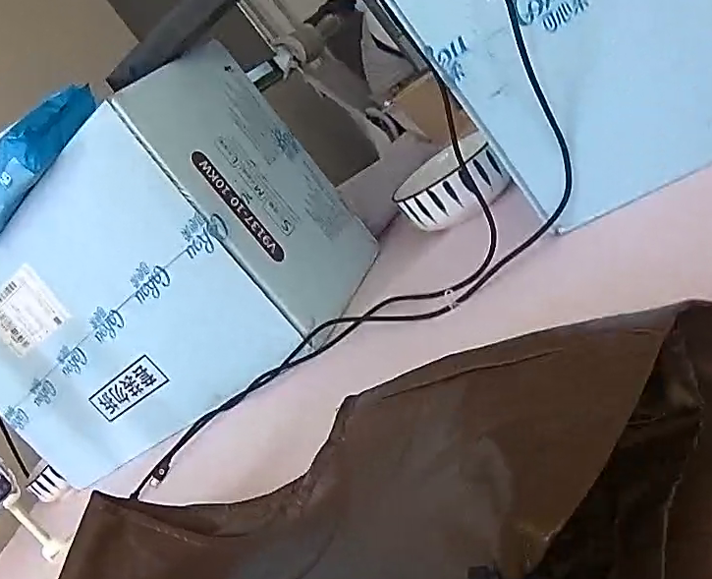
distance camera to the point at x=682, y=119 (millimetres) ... 410
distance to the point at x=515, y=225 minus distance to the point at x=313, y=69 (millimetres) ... -2855
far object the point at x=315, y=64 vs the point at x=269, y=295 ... point at x=315, y=64
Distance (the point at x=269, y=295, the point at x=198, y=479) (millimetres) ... 159
